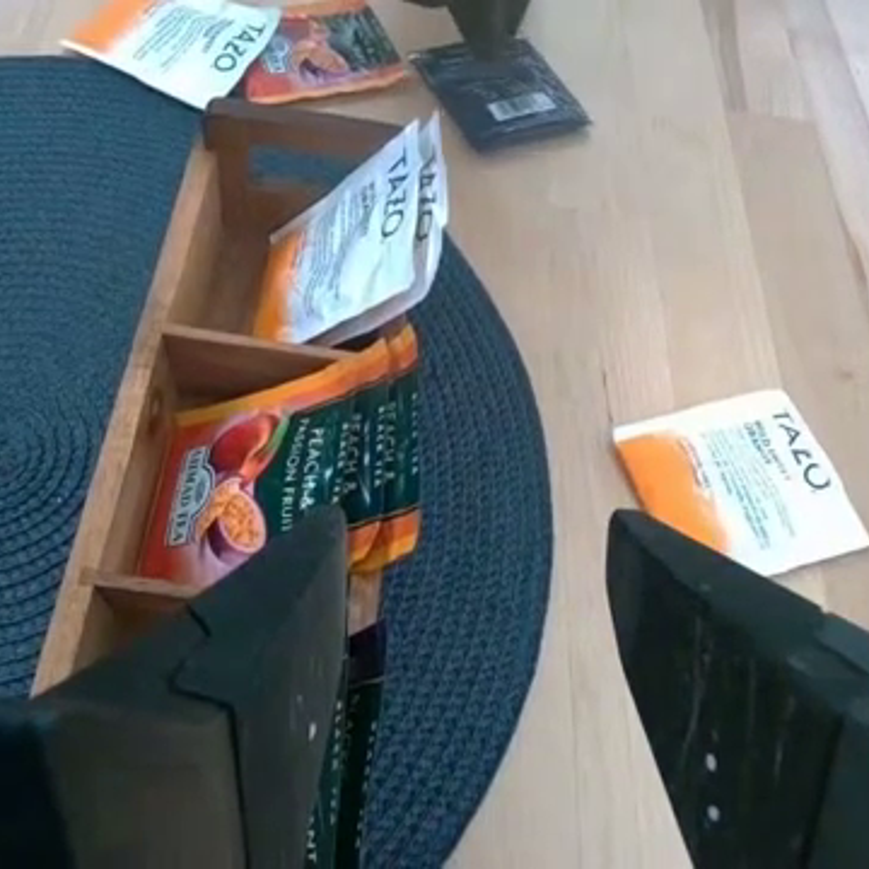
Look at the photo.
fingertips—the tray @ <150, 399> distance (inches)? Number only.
5.7

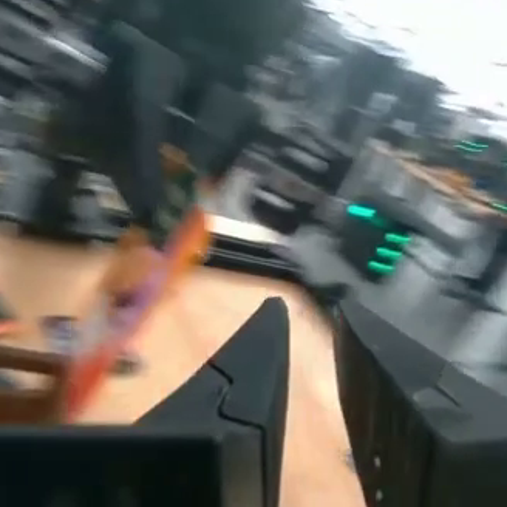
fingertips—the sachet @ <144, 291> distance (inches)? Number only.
2.2

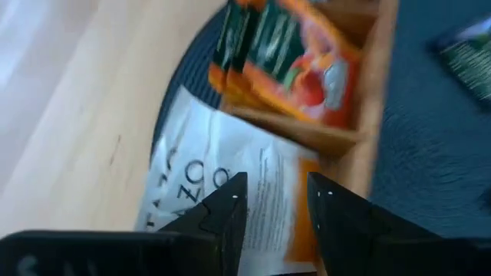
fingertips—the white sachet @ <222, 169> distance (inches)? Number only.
0.9

